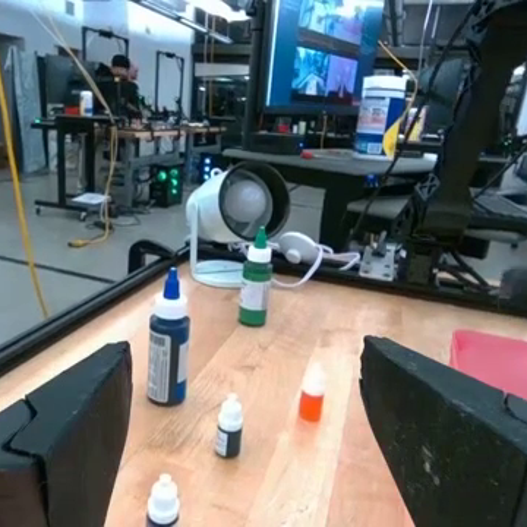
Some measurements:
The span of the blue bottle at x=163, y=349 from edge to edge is 3.2 centimetres.
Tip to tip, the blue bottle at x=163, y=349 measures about 11.6 centimetres.
